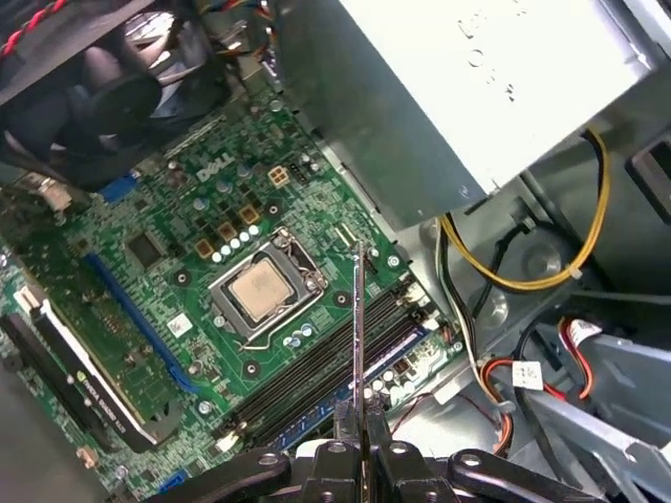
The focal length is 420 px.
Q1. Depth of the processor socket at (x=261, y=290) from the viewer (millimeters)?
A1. Approximately 269mm.

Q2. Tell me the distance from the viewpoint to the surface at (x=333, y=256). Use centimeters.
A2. Approximately 27.9cm.

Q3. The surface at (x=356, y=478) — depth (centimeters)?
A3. Approximately 9.9cm.

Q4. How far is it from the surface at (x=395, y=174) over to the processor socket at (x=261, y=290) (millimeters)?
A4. Approximately 116mm.

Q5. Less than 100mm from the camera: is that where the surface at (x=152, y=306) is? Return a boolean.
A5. False

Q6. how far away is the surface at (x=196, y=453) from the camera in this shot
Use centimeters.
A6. Approximately 26.8cm.

